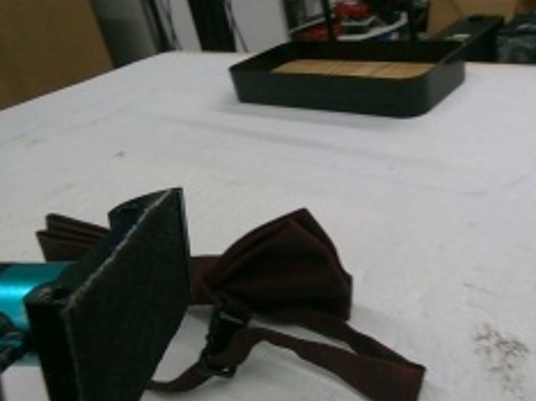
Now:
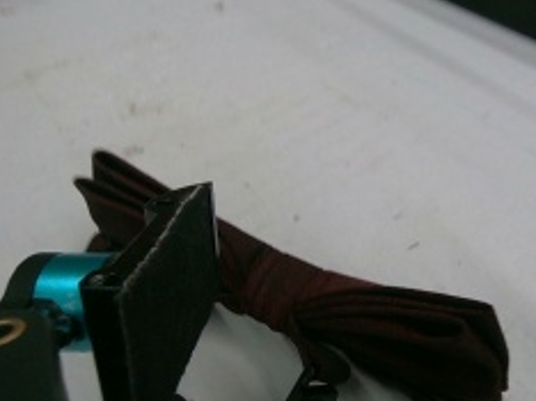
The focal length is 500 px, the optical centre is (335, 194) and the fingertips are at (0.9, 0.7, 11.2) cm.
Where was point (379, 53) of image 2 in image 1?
[251, 150]
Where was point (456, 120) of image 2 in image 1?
[314, 173]
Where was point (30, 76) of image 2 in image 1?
out of view
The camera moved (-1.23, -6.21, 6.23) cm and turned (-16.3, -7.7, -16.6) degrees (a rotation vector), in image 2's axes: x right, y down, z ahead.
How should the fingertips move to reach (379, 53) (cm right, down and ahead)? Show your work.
In image 1: (251, 150)
Lens distortion: small
Without the rotation = (251, 150) rotated by (16.3, 7.7, 16.6) degrees = (353, -12)
Disparity in y = -12 - 53 = -65 px
Pixels from centre = -12 - 194 = -206 px
Depth = (focal length * move down - pixels from centre * move ahead) / disparity = (500 * (-6.21) - (-206) * 6.23) / (-65) = (-3105 - (-1283.38)) / (-65) = -1821.62 / (-65) = 28.0 cm
Right of the camera = (x - centre x) * depth / focal length = (379 - 335) * 28.0 / 500 = 2.5 cm
Down from the camera = (y - centre y) * depth / focal length = (53 - 194) * 28.0 / 500 = -7.9 cm
Offset = (right, down, depth) - fingertips = (2.5, -7.9, 28.0) - (0.9, 0.7, 11.2) = (1.6, -8.6, 16.8) cm
Would closing now pinch that exact spot? no
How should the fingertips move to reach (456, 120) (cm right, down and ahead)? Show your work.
In image 1: (314, 173)
Lens distortion: small
Without the rotation = (314, 173) rotated by (16.3, 7.7, 16.6) degrees = (410, 31)
Disparity in y = 31 - 120 = -89 px
Pixels from centre = 31 - 194 = -163 px
Depth = (focal length * move down - pixels from centre * move ahead) / disparity = (500 * (-6.21) - (-163) * 6.23) / (-89) = (-3105 - (-1015.49)) / (-89) = -2089.51 / (-89) = 23.5 cm
Right of the camera = (x - centre x) * depth / focal length = (456 - 335) * 23.5 / 500 = 5.7 cm
Down from the camera = (y - centre y) * depth / focal length = (120 - 194) * 23.5 / 500 = -3.5 cm
Offset = (right, down, depth) - fingertips = (5.7, -3.5, 23.5) - (0.9, 0.7, 11.2) = (4.8, -4.2, 12.3) cm
Would closing now pinch that exact spot? no
